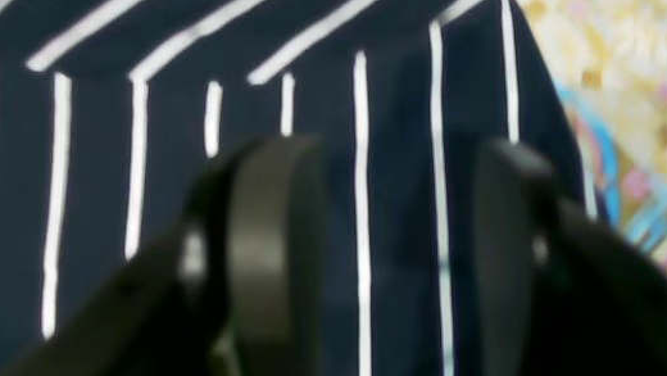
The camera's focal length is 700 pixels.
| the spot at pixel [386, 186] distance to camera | 0.241 meters |
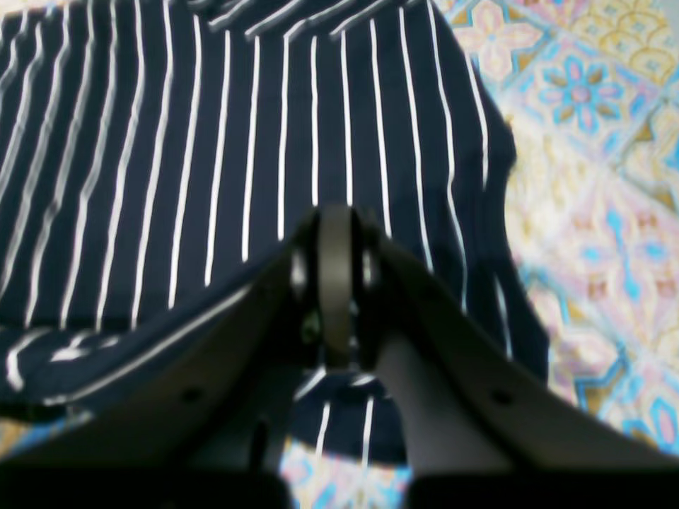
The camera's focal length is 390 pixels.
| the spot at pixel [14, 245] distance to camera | 0.300 meters |
